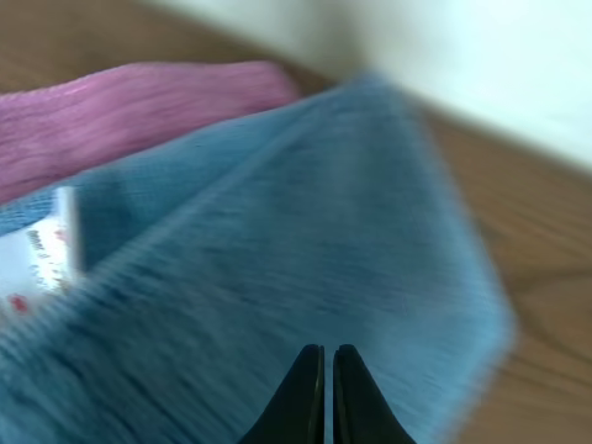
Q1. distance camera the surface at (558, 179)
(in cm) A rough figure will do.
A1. Around 29 centimeters.

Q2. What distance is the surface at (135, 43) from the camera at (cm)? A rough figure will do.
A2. Around 23 centimeters.

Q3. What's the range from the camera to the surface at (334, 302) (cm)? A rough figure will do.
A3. Around 23 centimeters.

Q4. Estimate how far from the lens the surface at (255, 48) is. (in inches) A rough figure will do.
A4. Around 10 inches.

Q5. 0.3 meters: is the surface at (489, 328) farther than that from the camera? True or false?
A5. False.

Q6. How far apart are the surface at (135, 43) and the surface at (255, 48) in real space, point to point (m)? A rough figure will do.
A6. Around 0.07 meters.

